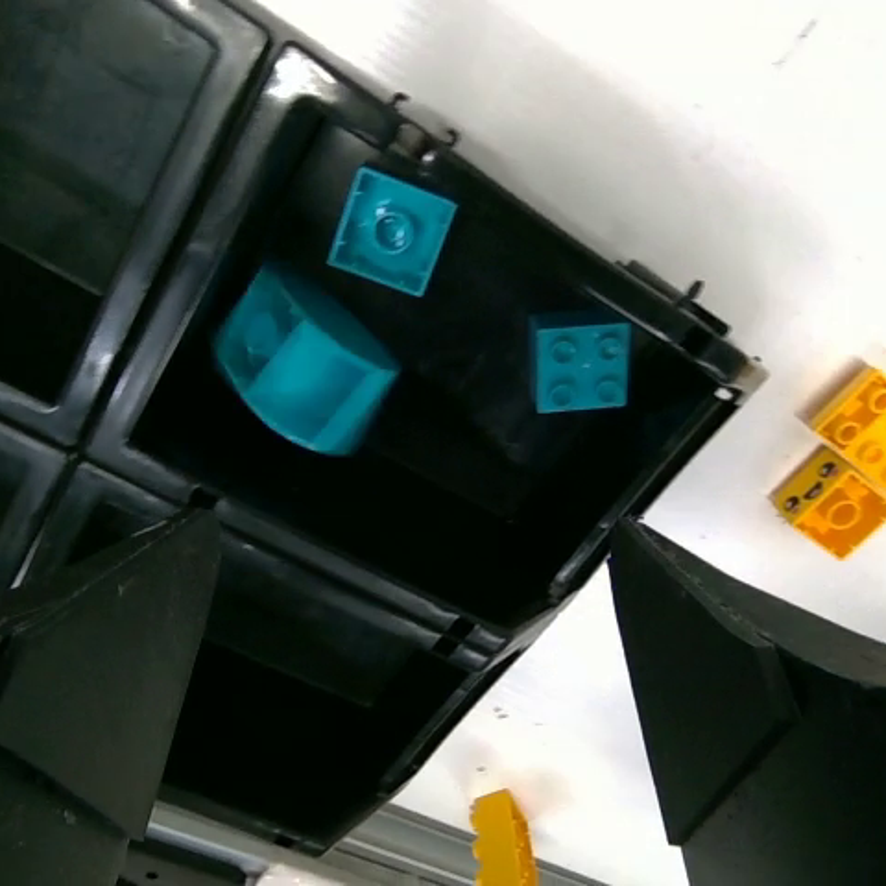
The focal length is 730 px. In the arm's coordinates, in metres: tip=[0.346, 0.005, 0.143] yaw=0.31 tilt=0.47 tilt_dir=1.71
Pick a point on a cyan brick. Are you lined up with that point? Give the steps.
Cyan brick: pixel (299, 357)
Where the gripper would land: (395, 349)
Gap right in the image ≈ -0.029 m
Gap up in the image ≈ 0.011 m
Image right, in the arm's axes = (cos(yaw), sin(yaw)) = (cos(0.31), sin(0.31)) = (0.952, 0.305)
Image up, in the arm's axes = (-sin(yaw), cos(yaw)) = (-0.305, 0.952)
Move = gap right × image right + gap up × image up = -0.029 × (0.952, 0.305) + 0.011 × (-0.305, 0.952) = (-0.031, 0.002) m
Target = tip + move = (0.346, 0.005) + (-0.031, 0.002) = (0.315, 0.007) m
Length of the move = √((-0.031)² + 0.002²) = 0.031 m
Lined up (within 0.02 m)? 0.031 ≥ 0.02, so no
